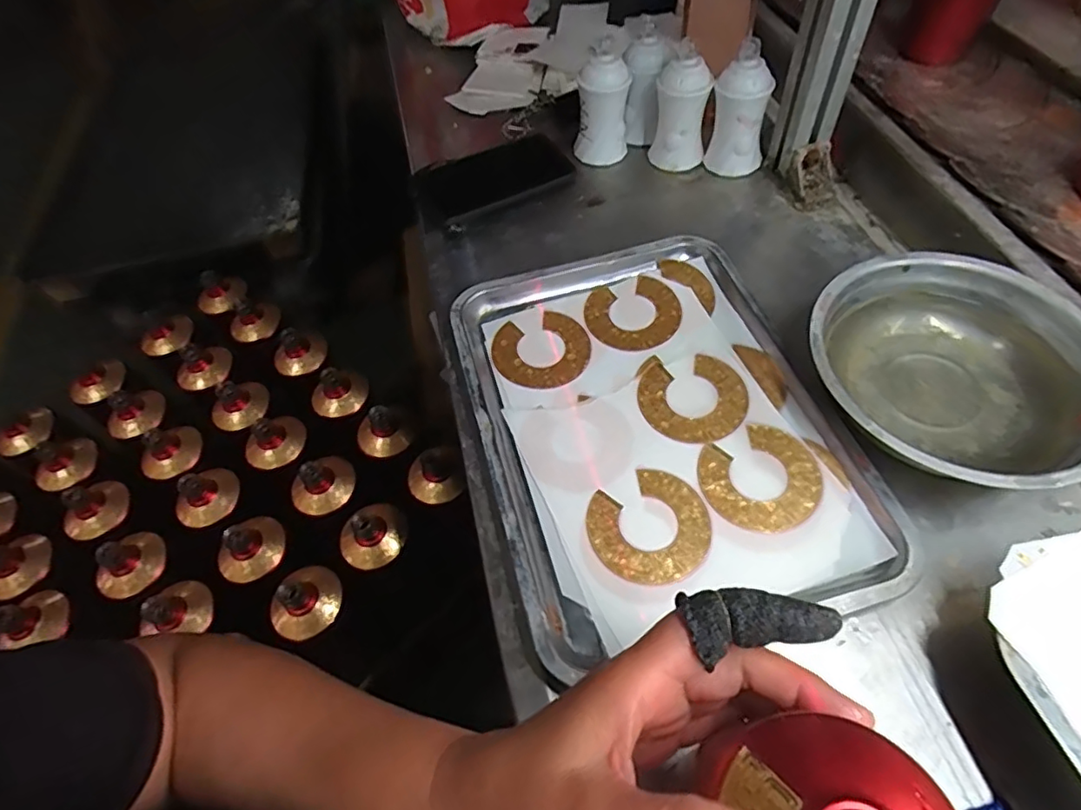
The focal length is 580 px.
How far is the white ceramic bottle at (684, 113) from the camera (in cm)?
59.8
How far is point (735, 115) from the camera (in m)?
0.565
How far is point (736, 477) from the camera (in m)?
0.430
